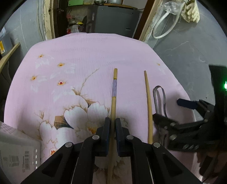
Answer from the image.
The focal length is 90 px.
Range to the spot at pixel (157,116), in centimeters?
13.1
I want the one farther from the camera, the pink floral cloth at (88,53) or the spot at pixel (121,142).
pink floral cloth at (88,53)
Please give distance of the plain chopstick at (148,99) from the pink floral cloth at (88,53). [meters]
0.162
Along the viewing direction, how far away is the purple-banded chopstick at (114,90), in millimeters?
148
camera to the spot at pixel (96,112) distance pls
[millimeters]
125
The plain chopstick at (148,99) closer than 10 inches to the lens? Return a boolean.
True
